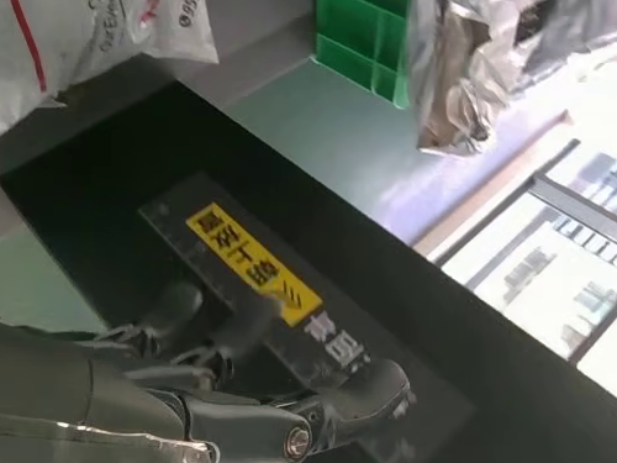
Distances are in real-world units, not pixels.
Distance (pixel column 268, row 200, pixel column 146, row 77)	144 mm
depth at pixel column 486, row 456	208 mm
spatial distance pixel column 494, row 394 to pixel column 19, row 261	391 mm
depth at pixel column 268, row 200	290 mm
distance between pixel column 486, row 456 and pixel column 128, row 148	252 mm
pixel column 128, row 148 observed depth	320 mm
nearer item, pixel column 146, row 77 vs pixel column 19, row 261	pixel column 146, row 77
pixel column 494, row 394 camera distance	222 mm
